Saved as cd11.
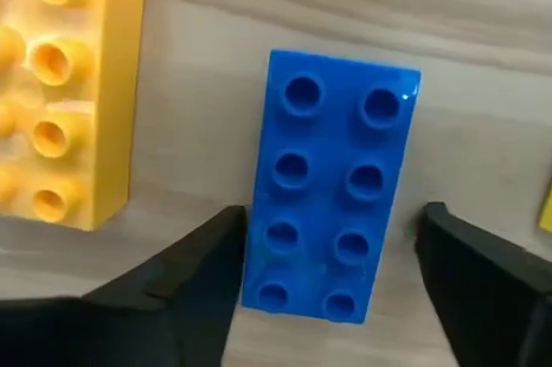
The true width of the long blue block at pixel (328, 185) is 3.1 centimeters.
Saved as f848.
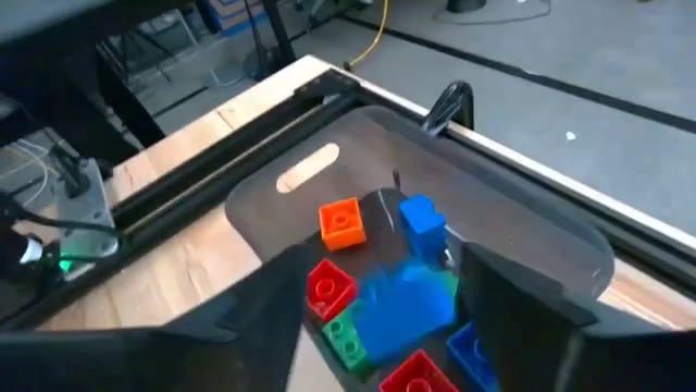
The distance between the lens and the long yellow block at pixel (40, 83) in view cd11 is 8.3 centimeters.
